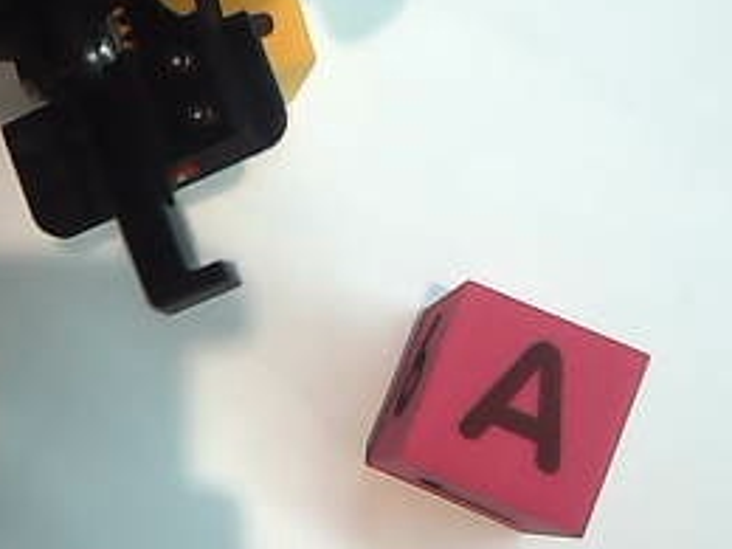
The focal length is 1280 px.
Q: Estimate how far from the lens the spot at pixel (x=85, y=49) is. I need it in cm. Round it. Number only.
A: 24
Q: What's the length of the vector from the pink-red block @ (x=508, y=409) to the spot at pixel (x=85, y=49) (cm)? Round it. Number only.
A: 15
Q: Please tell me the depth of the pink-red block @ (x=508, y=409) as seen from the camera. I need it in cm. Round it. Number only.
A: 33
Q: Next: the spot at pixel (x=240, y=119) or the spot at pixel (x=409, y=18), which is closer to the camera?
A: spot at pixel (x=240, y=119)
